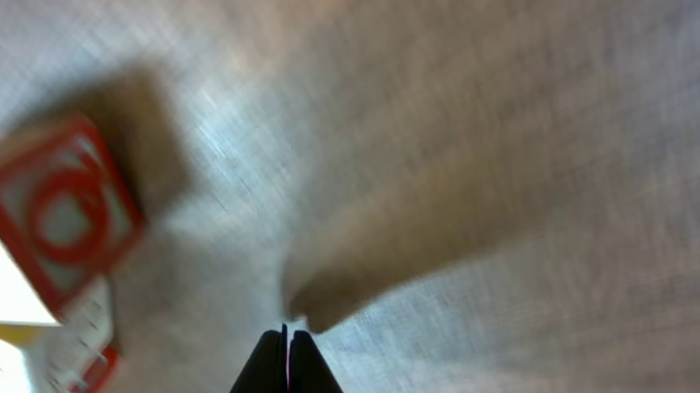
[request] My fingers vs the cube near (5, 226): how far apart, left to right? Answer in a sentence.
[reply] To be in line with the cube near (5, 226), the fingertips should slide 0.045 metres left.
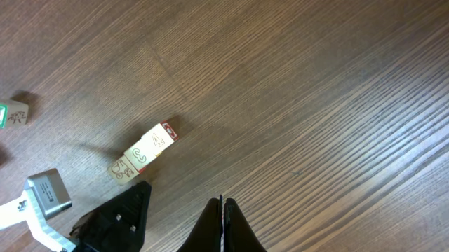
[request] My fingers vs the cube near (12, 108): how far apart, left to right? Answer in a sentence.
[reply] To be in line with the cube near (12, 108), the fingertips should slide 0.266 metres left.
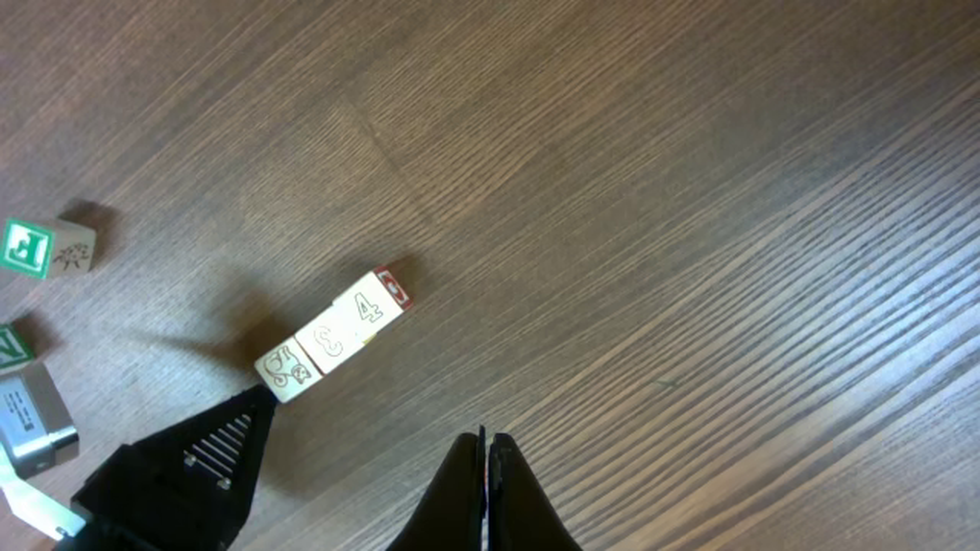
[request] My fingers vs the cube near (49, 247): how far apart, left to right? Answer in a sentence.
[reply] To be in line with the cube near (49, 247), the fingertips should slide 0.255 metres left.
